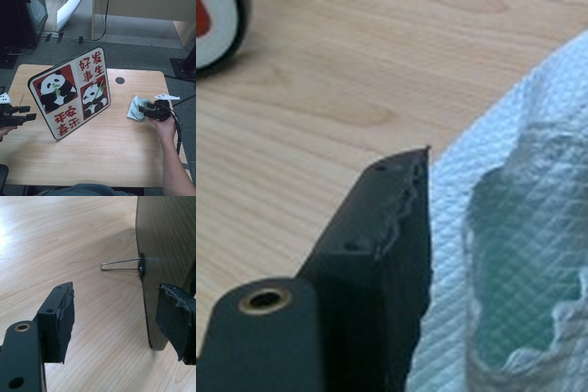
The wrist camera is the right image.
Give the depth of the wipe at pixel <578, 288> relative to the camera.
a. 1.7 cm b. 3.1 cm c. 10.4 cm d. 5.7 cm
c
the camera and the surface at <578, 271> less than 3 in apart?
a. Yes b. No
b
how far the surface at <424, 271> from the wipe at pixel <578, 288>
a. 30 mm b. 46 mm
a
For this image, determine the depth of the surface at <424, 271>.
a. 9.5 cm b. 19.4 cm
a
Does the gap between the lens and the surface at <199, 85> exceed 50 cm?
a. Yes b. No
b
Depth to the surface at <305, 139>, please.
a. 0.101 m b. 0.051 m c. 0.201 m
c
